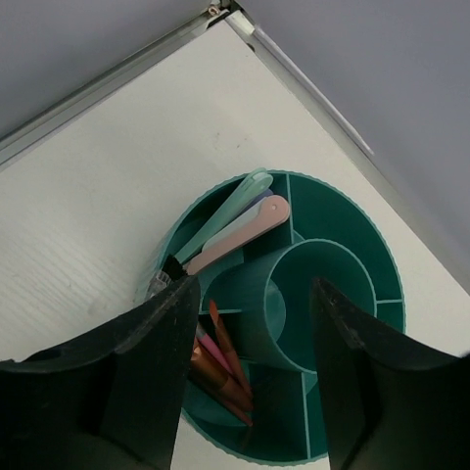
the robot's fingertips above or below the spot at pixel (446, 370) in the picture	above
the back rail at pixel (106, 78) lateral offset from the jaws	4.7 inches left
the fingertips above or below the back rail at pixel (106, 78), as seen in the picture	below
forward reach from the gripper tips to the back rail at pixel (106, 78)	7.8 inches
